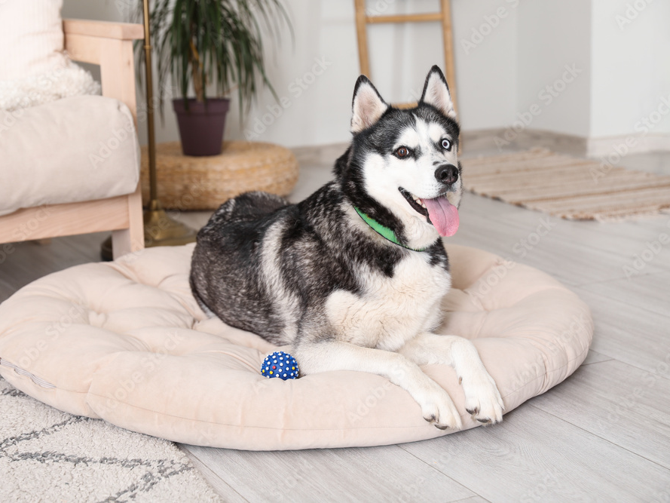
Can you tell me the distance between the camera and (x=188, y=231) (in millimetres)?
3383

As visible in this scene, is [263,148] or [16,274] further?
[263,148]

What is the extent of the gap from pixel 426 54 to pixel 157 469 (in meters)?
4.68

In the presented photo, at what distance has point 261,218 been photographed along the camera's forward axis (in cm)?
221

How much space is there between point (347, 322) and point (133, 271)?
1071 millimetres

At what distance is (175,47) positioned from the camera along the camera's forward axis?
144 inches

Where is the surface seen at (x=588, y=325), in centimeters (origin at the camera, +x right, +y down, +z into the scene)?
(74, 22, 204)

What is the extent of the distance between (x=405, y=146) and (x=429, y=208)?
170 mm

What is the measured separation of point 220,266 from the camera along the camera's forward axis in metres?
2.18

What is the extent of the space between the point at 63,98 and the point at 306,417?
1740 millimetres

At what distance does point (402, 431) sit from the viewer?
159 centimetres

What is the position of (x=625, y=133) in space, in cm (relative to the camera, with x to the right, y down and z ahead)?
(222, -90, 533)

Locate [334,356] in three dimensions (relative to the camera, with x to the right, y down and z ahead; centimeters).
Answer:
(0, 26, 175)

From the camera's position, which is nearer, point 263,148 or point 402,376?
point 402,376

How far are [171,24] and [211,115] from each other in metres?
0.52

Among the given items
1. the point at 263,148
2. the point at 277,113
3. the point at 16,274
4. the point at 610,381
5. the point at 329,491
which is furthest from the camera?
the point at 277,113

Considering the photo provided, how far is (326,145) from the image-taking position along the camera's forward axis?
5.30m

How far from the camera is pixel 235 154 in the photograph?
3.98 meters

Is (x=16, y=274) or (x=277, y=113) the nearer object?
(x=16, y=274)

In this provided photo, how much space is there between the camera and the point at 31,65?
2792mm

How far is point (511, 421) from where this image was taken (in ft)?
5.66

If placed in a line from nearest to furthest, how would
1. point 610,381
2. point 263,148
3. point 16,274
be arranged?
point 610,381, point 16,274, point 263,148

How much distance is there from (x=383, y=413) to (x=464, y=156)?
4180 mm
